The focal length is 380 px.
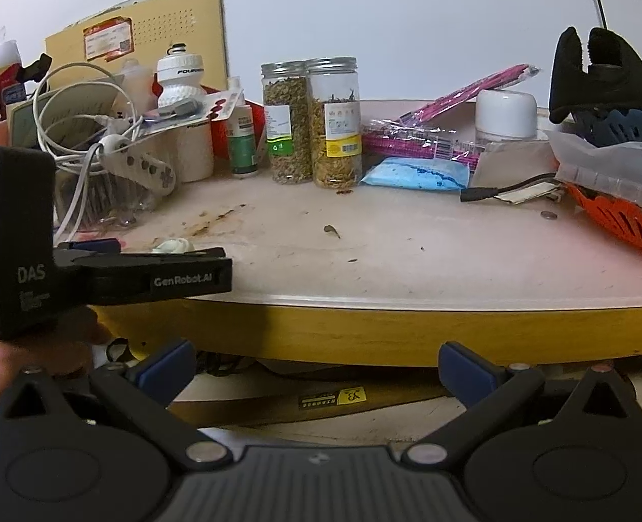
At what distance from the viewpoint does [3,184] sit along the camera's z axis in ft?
0.334

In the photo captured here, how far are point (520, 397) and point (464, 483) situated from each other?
33mm

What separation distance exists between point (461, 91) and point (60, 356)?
48.5 cm

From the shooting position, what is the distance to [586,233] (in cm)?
27.9

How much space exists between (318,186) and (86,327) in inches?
11.86

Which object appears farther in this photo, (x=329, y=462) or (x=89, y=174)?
(x=89, y=174)

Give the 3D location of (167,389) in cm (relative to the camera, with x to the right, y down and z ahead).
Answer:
(-4.6, 3.9, 10.3)

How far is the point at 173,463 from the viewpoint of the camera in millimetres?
55

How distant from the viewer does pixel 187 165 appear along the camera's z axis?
47.1 centimetres

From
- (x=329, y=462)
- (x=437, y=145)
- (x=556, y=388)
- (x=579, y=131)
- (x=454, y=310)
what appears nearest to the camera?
(x=329, y=462)

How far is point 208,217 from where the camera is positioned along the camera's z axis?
1.201 ft

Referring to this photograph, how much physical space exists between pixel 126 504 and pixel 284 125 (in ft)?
1.350

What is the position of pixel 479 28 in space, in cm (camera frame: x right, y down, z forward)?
(23.0, -33.7, 44.0)

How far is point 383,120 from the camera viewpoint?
448 mm

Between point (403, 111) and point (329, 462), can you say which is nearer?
point (329, 462)

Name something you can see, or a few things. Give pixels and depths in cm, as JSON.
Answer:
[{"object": "blue packet", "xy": [412, 175], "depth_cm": 39.0}, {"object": "orange basket", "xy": [632, 225], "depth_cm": 21.6}]

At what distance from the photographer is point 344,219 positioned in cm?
33.6

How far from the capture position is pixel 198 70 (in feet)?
1.436
